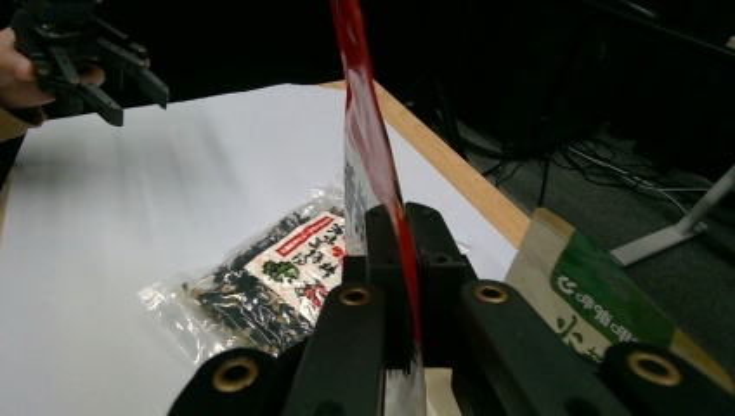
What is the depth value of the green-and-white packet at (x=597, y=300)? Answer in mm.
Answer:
Approx. 217 mm.
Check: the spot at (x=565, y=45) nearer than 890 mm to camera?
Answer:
No.
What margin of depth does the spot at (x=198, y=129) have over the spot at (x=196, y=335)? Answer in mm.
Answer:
Approx. 239 mm.
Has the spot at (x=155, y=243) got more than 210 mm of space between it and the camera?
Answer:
Yes.
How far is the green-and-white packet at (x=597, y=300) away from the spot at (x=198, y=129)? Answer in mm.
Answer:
Approx. 546 mm.
